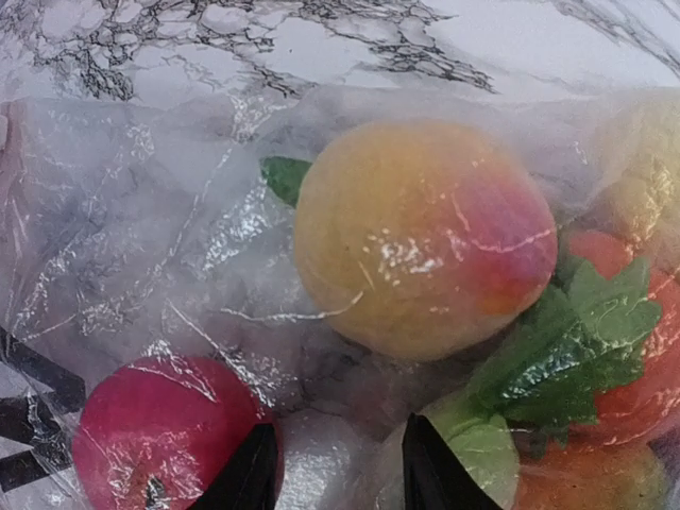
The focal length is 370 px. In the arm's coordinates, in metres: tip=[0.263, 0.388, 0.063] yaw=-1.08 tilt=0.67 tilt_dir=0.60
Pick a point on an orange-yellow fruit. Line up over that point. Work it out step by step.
Orange-yellow fruit: pixel (426, 239)
Spot straight below the gripper: (348, 400)
Error right in the picture ≈ 0.022 m
Error up in the picture ≈ 0.051 m
Picture right, in the arm's axes = (cos(yaw), sin(yaw)) = (cos(-1.08), sin(-1.08)) = (0.471, -0.882)
Picture up, in the arm's axes = (-sin(yaw), cos(yaw)) = (0.882, 0.471)
Move = error right × picture right + error up × picture up = 0.022 × (0.471, -0.882) + 0.051 × (0.882, 0.471) = (0.055, 0.005) m
Target = tip + move = (0.263, 0.388) + (0.055, 0.005) = (0.318, 0.393) m
Length of the move = √(0.055² + 0.005²) = 0.055 m
Lined up to begin with (within 0.02 m)? 0.055 ≥ 0.02, so no
